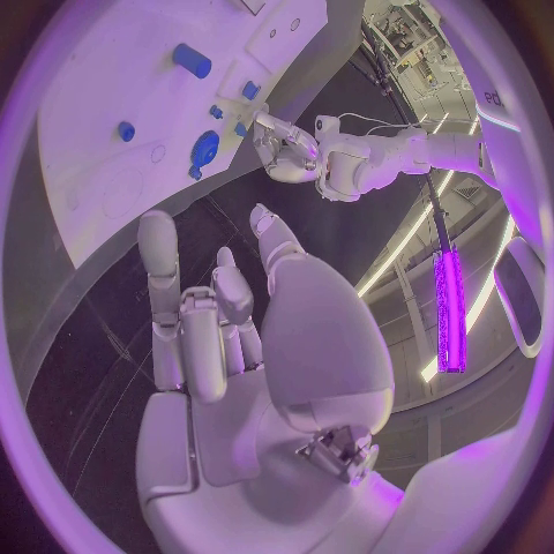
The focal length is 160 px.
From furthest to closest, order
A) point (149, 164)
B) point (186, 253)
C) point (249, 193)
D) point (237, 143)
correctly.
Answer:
point (249, 193) → point (186, 253) → point (237, 143) → point (149, 164)

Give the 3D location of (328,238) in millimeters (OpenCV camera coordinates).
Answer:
(408, -220, 1076)

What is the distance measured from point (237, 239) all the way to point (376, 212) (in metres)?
1.06

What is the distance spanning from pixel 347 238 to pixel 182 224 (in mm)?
1106

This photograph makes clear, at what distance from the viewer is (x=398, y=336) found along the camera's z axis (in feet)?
7.22

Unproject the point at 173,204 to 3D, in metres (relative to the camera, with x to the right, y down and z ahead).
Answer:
(-0.208, -0.121, 0.278)

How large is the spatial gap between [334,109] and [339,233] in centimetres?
68.5

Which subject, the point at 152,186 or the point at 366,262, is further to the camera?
the point at 366,262

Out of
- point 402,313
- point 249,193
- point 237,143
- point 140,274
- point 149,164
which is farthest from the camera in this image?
point 402,313

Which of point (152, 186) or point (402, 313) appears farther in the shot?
point (402, 313)

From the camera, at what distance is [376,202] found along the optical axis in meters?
0.99

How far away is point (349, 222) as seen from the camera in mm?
1037

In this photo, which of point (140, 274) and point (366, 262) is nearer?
point (140, 274)

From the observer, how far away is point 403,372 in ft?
5.99

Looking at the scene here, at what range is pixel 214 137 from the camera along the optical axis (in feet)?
0.72

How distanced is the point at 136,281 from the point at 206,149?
0.63m

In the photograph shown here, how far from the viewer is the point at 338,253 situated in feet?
3.71

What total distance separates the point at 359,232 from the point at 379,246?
24.8 centimetres

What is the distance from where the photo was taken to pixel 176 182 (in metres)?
0.23

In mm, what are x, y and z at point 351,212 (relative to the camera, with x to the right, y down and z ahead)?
(575, -368, 1011)

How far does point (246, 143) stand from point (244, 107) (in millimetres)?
147

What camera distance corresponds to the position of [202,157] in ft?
0.75

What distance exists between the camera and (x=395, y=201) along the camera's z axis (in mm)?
986
